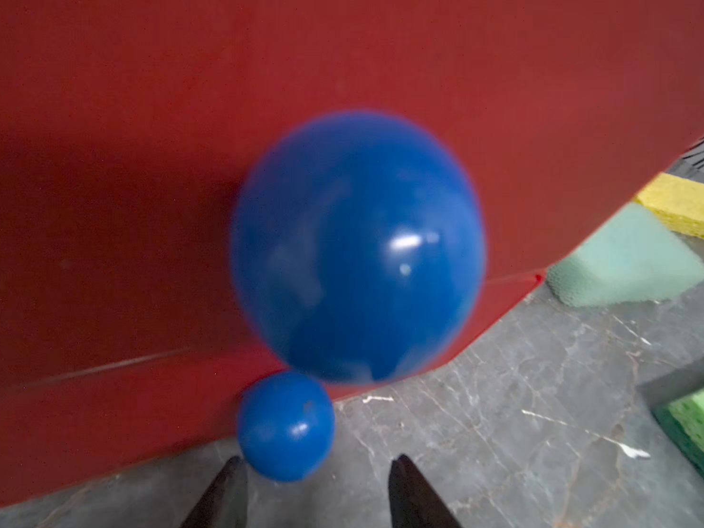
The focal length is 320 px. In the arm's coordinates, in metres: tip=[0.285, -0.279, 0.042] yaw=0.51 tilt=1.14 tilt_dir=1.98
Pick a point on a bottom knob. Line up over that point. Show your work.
Bottom knob: pixel (286, 427)
Spot straight below the gripper: (317, 467)
Offset right in the image: about -0.012 m
Offset up in the image: about 0.008 m
Image right, in the arm's axes = (cos(yaw), sin(yaw)) = (cos(0.51), sin(0.51)) = (0.873, 0.488)
Image up, in the arm's axes = (-sin(yaw), cos(yaw)) = (-0.488, 0.873)
Move = offset right * image right + offset up * image up = -0.012 * (0.873, 0.488) + 0.008 * (-0.488, 0.873) = (-0.014, 0.001) m
Goal = tip + move = (0.285, -0.279) + (-0.014, 0.001) = (0.271, -0.278) m
Distance to move = sqrt((-0.014)^2 + 0.001^2) = 0.014 m
Already lined up (within 0.02 m)? 0.014 < 0.02, so yes
